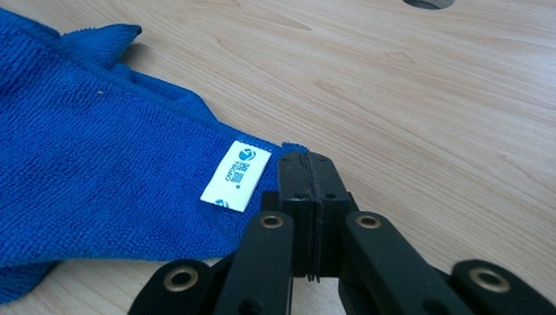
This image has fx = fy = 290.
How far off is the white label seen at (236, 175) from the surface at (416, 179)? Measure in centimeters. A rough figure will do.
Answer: 9 cm
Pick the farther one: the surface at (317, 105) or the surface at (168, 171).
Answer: the surface at (317, 105)
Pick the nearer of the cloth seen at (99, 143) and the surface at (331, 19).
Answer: the cloth seen at (99, 143)
